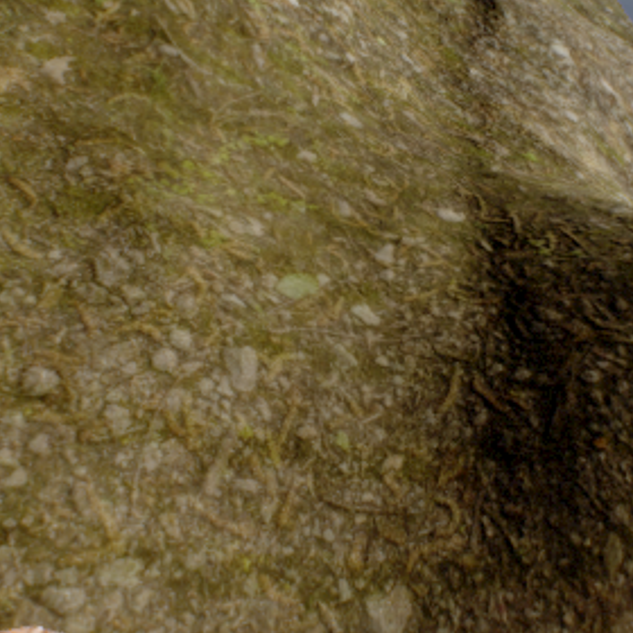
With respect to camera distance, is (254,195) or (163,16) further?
(163,16)

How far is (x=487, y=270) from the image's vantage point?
84.9 feet

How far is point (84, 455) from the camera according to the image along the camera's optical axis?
1826 cm

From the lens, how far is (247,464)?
19.8 meters

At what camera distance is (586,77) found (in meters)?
48.5

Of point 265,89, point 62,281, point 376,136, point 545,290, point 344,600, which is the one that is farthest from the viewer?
point 376,136

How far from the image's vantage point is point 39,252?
2073cm

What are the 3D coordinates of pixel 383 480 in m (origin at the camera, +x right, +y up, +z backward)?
(2.03, -4.45, -20.70)

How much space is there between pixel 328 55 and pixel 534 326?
18138mm

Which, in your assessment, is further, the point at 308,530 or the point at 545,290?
the point at 545,290

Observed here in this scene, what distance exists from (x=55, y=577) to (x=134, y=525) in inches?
73.9

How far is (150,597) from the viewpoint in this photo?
1729 centimetres

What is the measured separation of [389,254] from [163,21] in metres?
12.7

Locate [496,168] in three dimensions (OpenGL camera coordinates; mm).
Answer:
(8899, 7332, -33839)

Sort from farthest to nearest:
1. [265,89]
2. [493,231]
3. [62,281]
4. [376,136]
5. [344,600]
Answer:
[376,136] > [265,89] > [493,231] > [62,281] > [344,600]

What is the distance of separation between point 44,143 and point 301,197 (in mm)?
8454

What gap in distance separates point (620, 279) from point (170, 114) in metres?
17.1

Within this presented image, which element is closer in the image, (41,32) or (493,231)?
(41,32)

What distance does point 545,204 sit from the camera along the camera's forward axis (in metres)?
29.6

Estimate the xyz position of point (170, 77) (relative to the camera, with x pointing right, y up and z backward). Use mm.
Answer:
(-5158, 8903, -26881)

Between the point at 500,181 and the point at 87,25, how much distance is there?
17.9 metres

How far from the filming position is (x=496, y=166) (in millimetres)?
34036

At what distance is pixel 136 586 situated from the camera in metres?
17.3
